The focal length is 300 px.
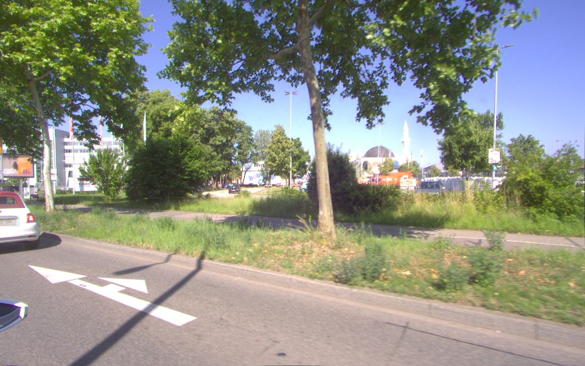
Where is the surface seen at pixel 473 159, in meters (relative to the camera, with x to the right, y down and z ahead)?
(17.96, -2.81, 29.76)

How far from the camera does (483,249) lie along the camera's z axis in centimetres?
657

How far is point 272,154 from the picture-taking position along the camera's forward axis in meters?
25.5

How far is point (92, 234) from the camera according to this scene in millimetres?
8606

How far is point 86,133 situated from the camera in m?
18.1

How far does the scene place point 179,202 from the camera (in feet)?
70.1

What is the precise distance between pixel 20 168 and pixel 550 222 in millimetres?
49628

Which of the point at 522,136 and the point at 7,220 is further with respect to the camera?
the point at 522,136

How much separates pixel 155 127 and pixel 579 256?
66.9 metres

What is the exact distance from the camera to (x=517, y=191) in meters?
10.7

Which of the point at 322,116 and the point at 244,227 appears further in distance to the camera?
the point at 244,227

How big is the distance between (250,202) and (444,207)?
10180 millimetres

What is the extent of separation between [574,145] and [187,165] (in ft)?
66.9

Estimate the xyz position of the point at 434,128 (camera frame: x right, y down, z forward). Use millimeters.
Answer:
(3196, -1296, 6762)

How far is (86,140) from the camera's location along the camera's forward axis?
18319mm

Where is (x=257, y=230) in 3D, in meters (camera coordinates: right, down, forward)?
(-0.95, 1.06, 7.96)

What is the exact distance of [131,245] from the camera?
23.6ft

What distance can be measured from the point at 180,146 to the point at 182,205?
462 cm

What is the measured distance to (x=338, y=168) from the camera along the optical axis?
48.9ft

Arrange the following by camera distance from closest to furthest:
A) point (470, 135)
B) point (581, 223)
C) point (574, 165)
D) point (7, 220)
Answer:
point (7, 220)
point (581, 223)
point (574, 165)
point (470, 135)

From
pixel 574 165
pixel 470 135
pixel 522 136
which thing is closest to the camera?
pixel 574 165

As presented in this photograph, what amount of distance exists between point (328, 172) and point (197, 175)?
1713cm

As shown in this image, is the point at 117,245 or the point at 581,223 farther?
the point at 581,223
